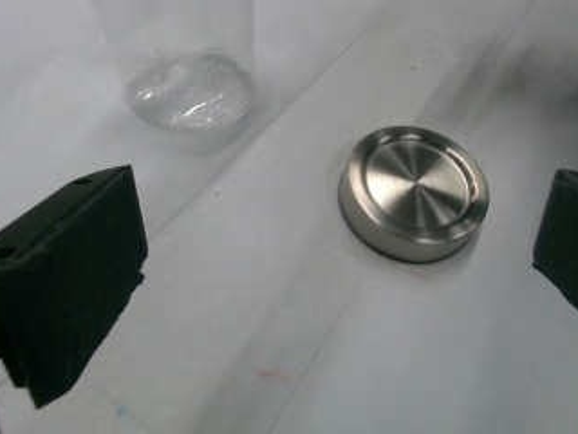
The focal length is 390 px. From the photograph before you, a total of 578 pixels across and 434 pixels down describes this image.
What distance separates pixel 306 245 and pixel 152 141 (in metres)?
0.10

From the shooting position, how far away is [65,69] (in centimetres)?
24.5

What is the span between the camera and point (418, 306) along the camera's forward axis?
174mm

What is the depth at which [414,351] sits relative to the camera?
0.536 feet

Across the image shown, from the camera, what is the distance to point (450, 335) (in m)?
0.17

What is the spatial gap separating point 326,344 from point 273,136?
4.68 inches

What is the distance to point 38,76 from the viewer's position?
0.790ft

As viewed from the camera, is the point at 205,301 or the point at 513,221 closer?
the point at 205,301

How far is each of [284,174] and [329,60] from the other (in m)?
0.10

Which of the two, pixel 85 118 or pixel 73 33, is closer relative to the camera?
pixel 85 118

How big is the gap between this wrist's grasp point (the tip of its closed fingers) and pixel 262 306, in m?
0.08

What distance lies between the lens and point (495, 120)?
243mm

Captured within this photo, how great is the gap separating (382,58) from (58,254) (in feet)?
0.84

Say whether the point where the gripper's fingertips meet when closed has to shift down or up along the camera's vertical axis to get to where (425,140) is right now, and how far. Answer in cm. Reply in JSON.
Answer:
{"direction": "up", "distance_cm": 3.6}

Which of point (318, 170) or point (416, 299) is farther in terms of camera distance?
point (318, 170)

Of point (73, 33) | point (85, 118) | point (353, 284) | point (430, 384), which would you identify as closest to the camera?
point (430, 384)

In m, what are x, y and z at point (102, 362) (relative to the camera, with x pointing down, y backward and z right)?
(0.056, -0.156, -0.072)

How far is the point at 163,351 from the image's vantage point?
159 mm

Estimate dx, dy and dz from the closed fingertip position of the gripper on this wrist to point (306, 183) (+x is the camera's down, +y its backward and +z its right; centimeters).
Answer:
(-1.3, -10.1, -0.3)

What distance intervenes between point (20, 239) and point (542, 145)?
26.8cm

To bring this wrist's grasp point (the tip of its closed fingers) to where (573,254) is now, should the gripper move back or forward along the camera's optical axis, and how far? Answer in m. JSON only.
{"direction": "back", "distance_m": 0.034}

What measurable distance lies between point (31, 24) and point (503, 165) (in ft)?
1.02

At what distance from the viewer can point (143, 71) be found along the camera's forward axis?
0.22 metres

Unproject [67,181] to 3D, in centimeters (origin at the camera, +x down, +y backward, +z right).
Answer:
(-1.8, -20.2, -10.9)

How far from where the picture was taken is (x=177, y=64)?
0.735ft

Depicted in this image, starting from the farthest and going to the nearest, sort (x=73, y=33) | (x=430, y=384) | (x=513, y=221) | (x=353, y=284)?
(x=73, y=33)
(x=513, y=221)
(x=353, y=284)
(x=430, y=384)

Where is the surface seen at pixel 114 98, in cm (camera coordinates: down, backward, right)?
(-6.9, -23.4, -10.1)
